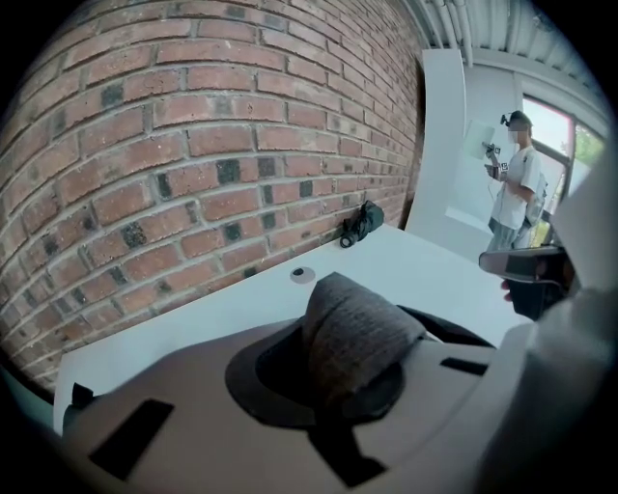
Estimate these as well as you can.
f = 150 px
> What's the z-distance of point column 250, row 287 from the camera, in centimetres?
30.3
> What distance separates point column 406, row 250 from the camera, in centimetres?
41.8
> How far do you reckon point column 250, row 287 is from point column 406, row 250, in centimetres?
46.2
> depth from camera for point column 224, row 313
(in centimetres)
24.4
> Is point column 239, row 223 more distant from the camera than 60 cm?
no
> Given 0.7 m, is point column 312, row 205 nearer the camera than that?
yes
